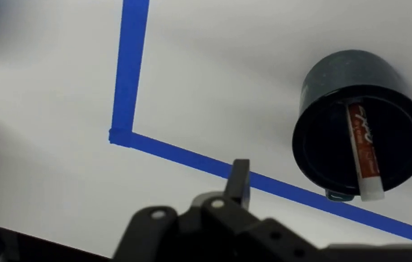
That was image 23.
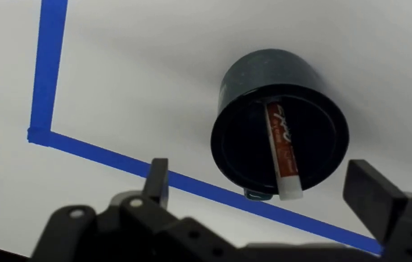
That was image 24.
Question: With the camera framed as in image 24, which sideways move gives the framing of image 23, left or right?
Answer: Left.

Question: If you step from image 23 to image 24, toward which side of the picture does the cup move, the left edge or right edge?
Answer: Left edge.

